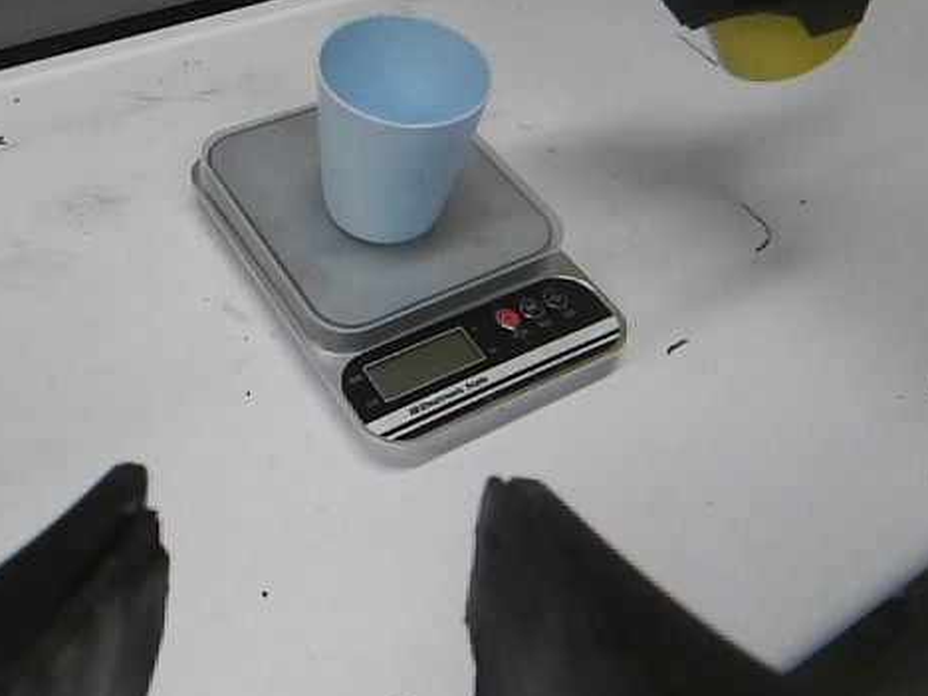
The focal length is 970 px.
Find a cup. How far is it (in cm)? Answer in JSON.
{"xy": [405, 82], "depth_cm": 45.1}
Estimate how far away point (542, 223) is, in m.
0.478
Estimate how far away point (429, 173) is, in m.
0.418
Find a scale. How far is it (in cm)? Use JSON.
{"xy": [453, 330], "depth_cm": 44.9}
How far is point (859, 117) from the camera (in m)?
0.615
